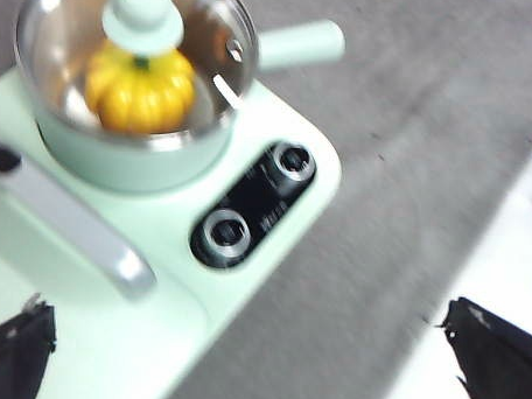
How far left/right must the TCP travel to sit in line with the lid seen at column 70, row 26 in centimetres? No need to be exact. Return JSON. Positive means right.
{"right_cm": -13}

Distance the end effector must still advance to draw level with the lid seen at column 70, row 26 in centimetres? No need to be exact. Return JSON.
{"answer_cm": 27}

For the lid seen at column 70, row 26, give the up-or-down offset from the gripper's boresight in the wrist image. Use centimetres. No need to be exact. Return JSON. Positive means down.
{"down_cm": -5}

